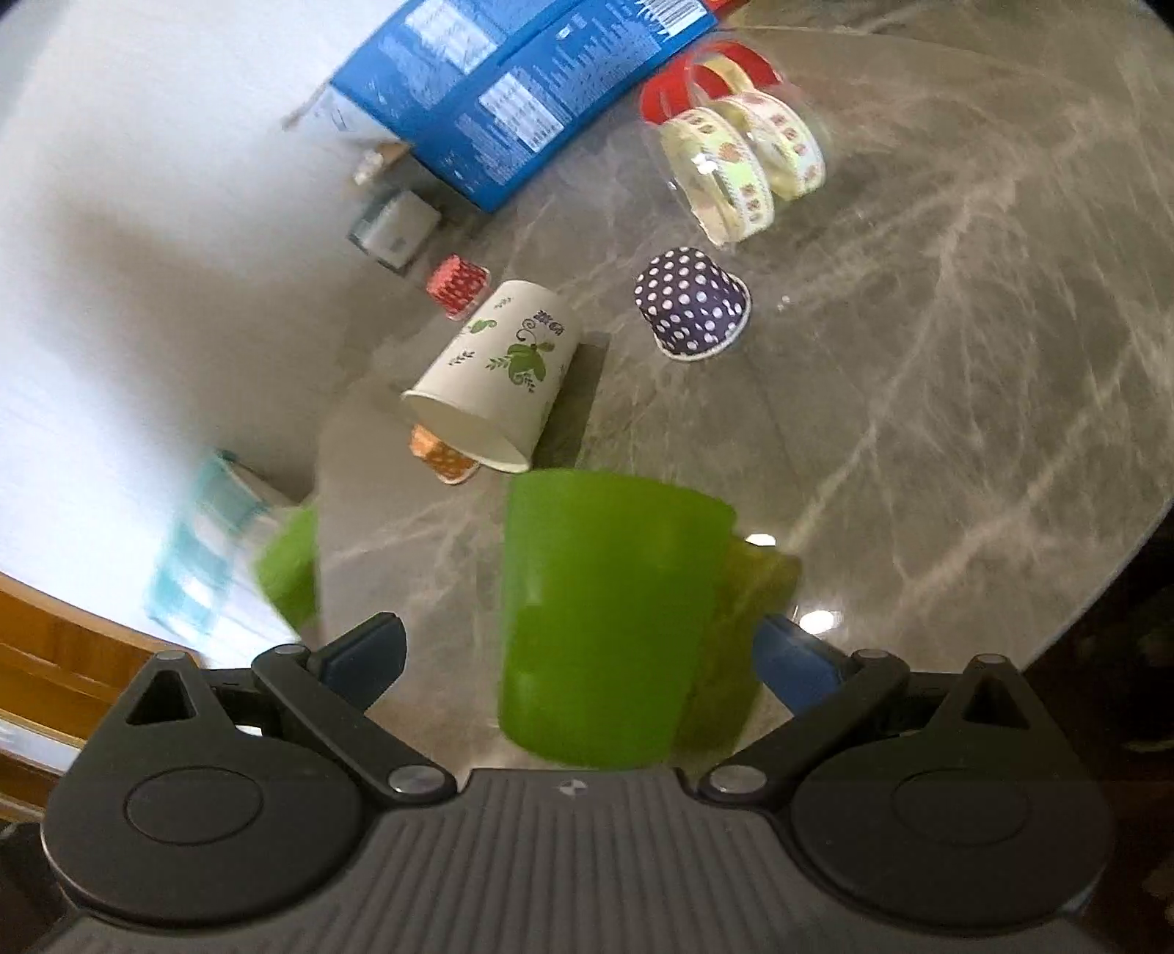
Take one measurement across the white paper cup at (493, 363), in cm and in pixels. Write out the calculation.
True span: about 5.6 cm
Opposite edges: (459, 333), (549, 411)
Span in pixels = sqrt((549 - 459)^2 + (411 - 333)^2) = 119 px
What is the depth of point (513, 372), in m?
0.238
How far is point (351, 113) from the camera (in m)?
0.340
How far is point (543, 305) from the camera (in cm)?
25.1
